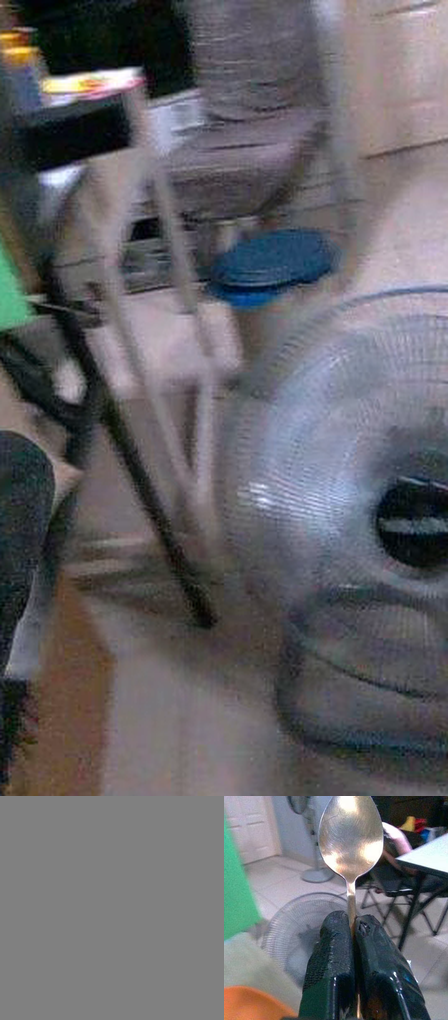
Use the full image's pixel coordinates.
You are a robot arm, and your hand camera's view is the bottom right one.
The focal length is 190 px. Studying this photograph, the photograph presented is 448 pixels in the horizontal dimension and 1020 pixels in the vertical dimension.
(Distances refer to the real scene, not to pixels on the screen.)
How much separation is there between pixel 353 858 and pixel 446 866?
54.0 cm

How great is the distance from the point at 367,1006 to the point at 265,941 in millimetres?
677

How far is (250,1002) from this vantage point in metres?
0.227

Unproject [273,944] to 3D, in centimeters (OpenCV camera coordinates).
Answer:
(-22.5, 13.1, 68.8)

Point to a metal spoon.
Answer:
(351, 838)

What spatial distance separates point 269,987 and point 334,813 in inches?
9.42

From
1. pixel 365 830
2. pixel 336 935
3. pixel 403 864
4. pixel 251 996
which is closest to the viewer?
pixel 336 935

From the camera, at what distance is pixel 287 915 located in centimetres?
71.1

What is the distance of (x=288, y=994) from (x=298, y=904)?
50.0 centimetres

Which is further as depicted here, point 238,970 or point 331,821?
point 238,970

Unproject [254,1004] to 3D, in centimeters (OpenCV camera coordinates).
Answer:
(-9.7, 11.4, 22.5)

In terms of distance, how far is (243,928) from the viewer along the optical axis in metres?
0.323

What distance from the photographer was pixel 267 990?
0.255 meters

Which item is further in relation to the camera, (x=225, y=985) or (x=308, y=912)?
(x=308, y=912)

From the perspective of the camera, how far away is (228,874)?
0.906 feet

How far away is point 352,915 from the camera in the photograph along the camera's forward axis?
0.331 ft

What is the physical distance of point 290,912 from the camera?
715 millimetres

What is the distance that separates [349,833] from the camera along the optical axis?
0.111 metres
